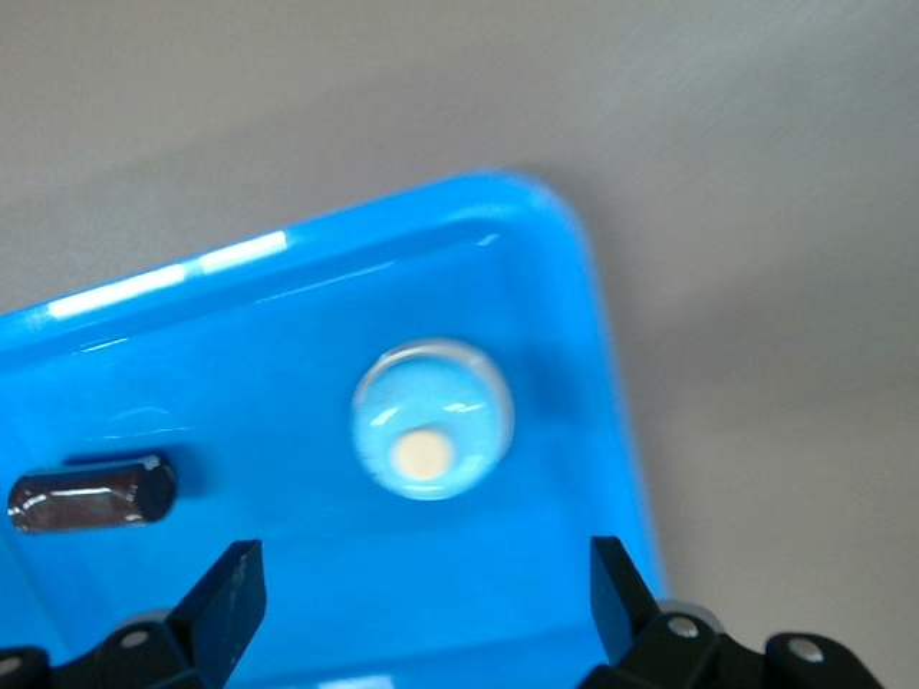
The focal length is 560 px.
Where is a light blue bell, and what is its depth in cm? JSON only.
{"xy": [431, 421], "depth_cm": 20.4}
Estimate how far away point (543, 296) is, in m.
0.202
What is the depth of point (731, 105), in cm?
20.1
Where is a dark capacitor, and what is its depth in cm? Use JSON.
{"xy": [94, 494], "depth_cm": 24.0}
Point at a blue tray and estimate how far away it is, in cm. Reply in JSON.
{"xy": [302, 302], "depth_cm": 23.4}
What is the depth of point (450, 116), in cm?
21.1
